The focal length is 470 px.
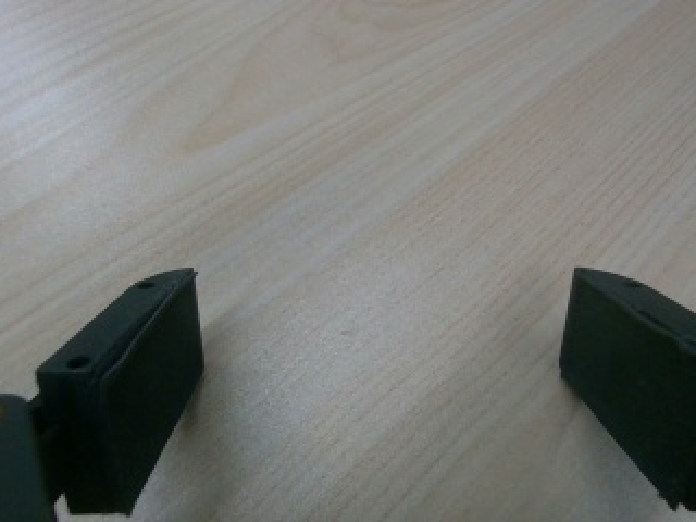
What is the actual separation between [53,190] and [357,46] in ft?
0.355

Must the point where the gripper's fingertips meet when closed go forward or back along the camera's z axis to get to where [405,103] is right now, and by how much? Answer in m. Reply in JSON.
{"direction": "forward", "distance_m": 0.040}

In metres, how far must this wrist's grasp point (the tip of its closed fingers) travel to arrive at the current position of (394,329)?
0.011

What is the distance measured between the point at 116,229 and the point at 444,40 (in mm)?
128

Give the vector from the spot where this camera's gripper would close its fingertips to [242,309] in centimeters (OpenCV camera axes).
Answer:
(-3.6, 0.6, 0.3)

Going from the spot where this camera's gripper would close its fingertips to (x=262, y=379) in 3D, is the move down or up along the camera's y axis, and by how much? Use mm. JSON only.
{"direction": "down", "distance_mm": 21}

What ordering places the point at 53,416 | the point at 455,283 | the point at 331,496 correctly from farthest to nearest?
the point at 455,283 → the point at 331,496 → the point at 53,416

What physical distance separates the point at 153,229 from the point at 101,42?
0.272ft

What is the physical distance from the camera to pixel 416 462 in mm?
101

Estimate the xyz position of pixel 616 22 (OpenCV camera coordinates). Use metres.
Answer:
(0.100, -0.089, 0.175)

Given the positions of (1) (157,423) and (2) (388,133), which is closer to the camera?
(1) (157,423)

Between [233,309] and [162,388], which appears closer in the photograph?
[162,388]

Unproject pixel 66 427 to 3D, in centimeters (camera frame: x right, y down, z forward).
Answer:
(-3.7, 2.2, 6.1)

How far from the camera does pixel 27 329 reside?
0.362 ft

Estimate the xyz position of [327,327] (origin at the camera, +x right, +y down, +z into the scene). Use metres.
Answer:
(-0.005, 0.016, 0.114)

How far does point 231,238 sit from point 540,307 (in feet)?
0.269

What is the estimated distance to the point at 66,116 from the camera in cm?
14.3

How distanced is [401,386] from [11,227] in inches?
4.31

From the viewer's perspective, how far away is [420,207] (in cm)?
13.3

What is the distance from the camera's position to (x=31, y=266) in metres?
0.118

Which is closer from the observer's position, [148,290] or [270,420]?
[148,290]

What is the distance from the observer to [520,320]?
4.63 inches

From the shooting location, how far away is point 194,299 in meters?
0.089

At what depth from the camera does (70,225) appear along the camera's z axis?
0.409ft

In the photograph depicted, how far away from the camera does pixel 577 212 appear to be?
135mm

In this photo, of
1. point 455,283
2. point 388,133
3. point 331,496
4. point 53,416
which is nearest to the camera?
point 53,416

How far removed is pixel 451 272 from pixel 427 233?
0.043 ft
